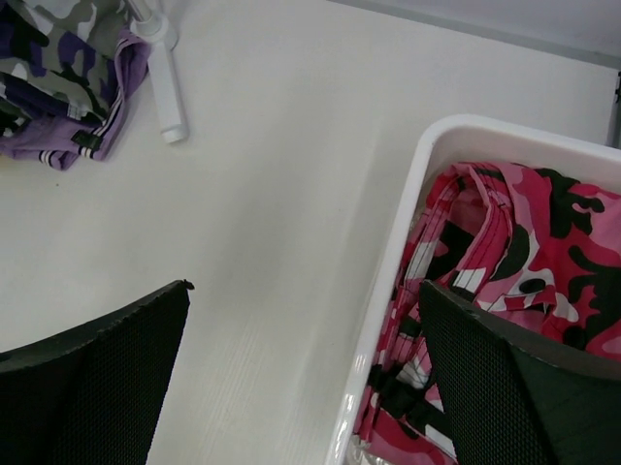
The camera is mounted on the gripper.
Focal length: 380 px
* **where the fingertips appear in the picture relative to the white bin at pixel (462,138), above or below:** below
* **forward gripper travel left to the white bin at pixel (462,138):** 185 millimetres
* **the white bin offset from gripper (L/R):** right by 131 millimetres
